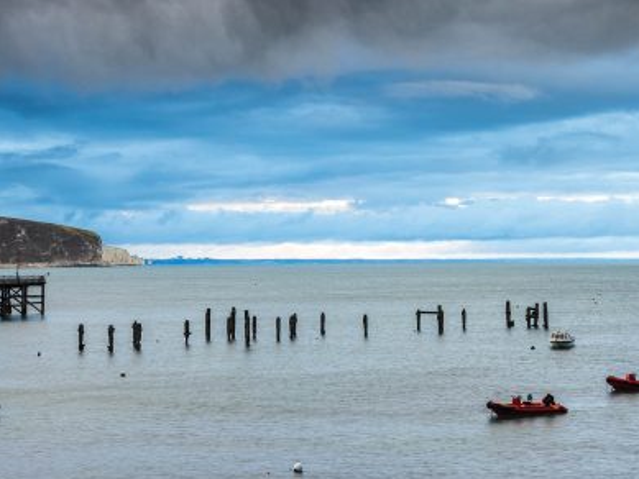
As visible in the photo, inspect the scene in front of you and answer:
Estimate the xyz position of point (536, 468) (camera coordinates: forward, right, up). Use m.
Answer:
(53.38, 10.17, -10.74)

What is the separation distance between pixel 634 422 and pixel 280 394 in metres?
24.9

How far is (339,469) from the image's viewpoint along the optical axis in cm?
5292

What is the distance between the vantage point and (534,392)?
265 ft

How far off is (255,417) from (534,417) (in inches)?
657

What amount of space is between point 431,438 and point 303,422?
29.4 feet

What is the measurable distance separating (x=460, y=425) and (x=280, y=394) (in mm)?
17567

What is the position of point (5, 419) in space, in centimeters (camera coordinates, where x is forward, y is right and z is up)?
(6877, -1908, -1092)

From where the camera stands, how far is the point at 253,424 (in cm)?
6633

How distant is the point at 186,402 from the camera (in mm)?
75707

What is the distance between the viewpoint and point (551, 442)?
60.3m

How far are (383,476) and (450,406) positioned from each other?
2316 centimetres

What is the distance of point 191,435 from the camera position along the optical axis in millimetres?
62750

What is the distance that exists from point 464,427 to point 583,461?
1113 centimetres

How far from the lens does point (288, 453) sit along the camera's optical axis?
57.1 m

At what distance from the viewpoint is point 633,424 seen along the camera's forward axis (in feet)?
217

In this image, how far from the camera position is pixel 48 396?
7904cm

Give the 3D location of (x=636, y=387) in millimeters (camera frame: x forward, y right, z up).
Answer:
(79342, 22200, -10392)
